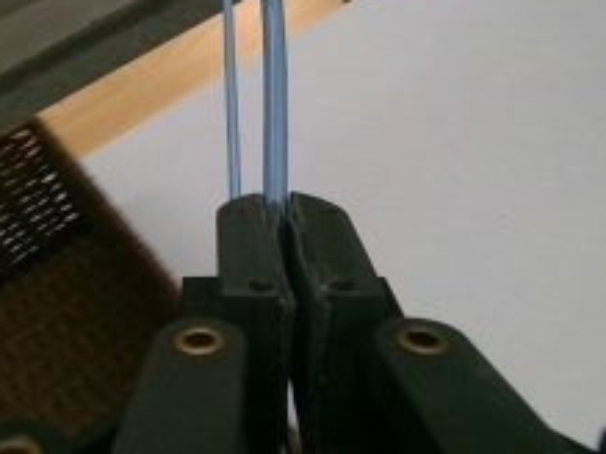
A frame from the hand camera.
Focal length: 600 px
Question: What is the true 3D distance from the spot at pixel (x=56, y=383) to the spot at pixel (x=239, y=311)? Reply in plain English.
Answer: About 0.341 meters apart.

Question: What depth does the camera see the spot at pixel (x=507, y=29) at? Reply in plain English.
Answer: Maybe 0.561 meters.

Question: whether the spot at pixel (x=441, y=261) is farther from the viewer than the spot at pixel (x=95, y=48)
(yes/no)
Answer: No.

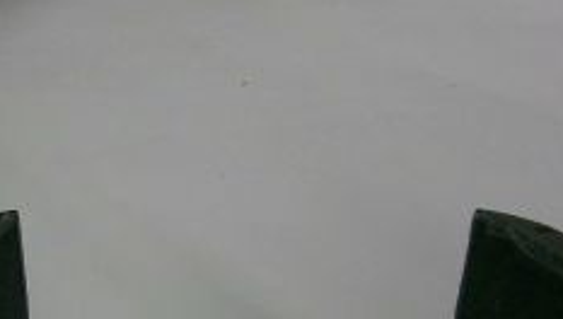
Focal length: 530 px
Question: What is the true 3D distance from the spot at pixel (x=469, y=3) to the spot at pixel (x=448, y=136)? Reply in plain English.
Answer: About 0.125 meters apart.

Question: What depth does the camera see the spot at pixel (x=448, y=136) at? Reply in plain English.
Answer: Maybe 0.262 meters.

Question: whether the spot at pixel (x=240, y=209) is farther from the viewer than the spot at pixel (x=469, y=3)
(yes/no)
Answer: No.

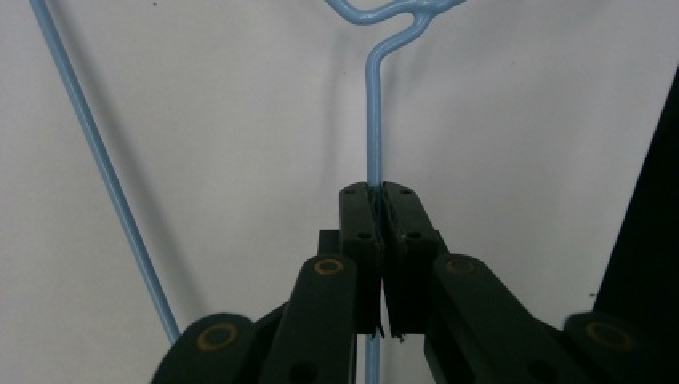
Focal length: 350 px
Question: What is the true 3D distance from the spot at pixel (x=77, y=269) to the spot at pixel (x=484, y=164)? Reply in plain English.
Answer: About 0.157 meters apart.

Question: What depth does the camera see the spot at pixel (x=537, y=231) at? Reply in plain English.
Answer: Maybe 0.124 meters.

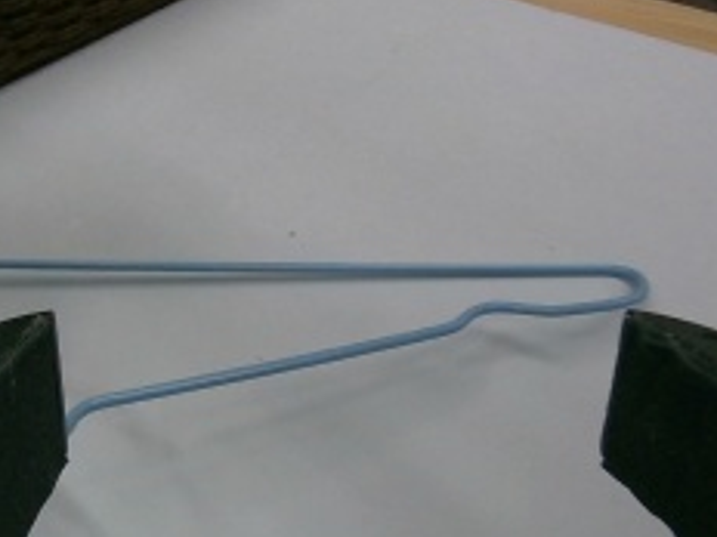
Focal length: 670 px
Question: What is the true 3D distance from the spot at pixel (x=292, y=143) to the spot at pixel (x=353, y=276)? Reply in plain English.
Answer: About 0.101 meters apart.

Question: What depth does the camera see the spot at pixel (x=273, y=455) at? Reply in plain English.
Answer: Maybe 0.218 meters.

